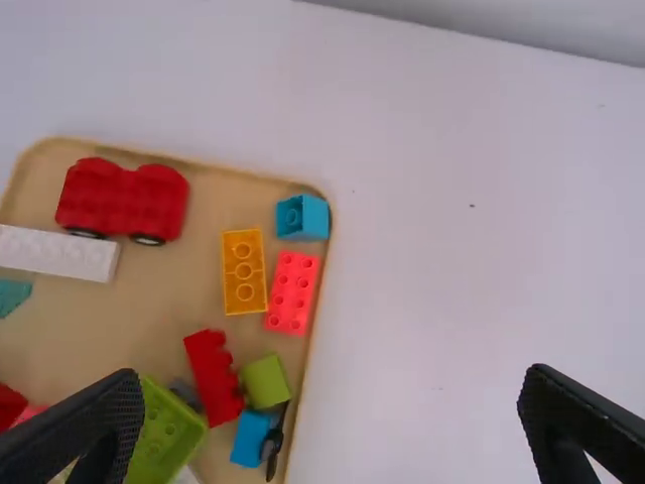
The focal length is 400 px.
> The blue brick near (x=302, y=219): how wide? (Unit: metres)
0.045 metres
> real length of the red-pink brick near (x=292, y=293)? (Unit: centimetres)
6.5 centimetres
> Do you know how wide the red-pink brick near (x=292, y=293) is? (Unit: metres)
0.034 metres
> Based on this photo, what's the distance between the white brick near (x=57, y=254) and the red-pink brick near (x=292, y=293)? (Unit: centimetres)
18.7 centimetres
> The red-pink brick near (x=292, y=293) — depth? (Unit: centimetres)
30.9 centimetres
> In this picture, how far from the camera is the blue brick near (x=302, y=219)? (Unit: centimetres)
30.5 centimetres
